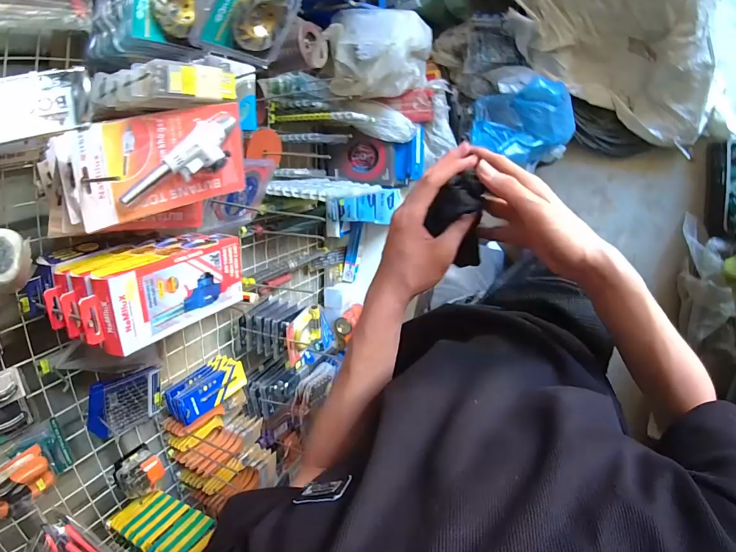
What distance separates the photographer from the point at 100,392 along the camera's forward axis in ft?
1.518

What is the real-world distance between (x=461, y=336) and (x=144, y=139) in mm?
433

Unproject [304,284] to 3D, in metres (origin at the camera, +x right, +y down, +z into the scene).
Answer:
(-0.185, 0.026, 1.124)

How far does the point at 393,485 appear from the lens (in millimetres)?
226

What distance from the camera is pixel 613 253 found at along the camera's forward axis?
0.294 m

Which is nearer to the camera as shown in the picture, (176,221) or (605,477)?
(605,477)

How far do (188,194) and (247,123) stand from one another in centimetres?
29.0

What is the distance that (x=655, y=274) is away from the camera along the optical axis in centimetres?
117.4

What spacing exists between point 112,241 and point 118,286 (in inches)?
7.38

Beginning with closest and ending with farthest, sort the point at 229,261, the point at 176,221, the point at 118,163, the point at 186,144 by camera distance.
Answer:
1. the point at 118,163
2. the point at 186,144
3. the point at 229,261
4. the point at 176,221

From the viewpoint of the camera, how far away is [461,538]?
0.174 meters

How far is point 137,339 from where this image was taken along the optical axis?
0.349 m

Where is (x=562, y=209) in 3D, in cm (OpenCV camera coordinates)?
(16.9, -5.7, 30.3)

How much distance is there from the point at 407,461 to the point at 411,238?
0.217m

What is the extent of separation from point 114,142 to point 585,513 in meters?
0.535

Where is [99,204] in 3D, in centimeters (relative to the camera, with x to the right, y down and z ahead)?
(-30.6, -8.5, 36.4)

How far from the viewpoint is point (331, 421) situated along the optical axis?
0.415 m

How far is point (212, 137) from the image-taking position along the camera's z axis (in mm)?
420

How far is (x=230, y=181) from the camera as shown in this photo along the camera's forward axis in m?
0.483

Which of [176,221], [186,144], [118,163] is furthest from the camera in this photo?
[176,221]

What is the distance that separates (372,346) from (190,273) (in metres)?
0.219

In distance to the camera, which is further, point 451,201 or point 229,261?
point 229,261
